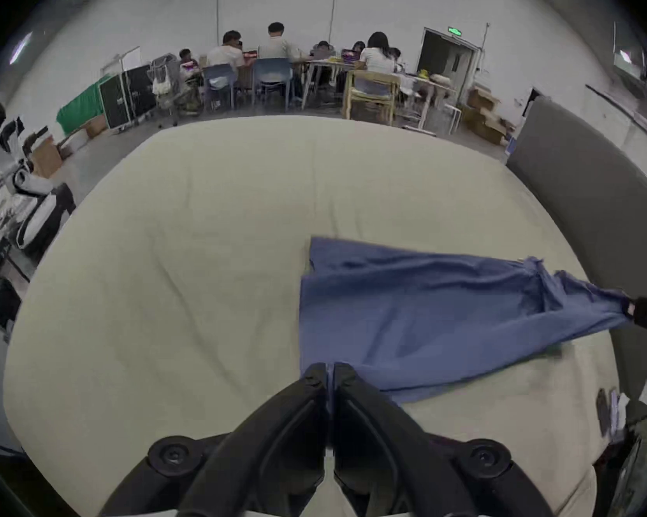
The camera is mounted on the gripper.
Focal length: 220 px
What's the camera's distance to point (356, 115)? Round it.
2.70 m

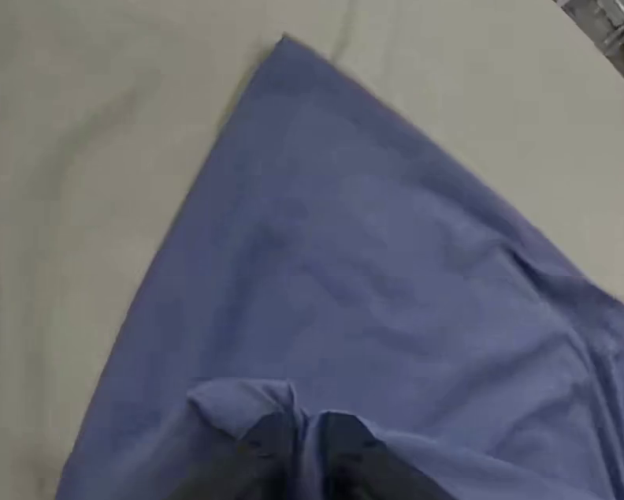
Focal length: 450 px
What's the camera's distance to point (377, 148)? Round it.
0.32 m

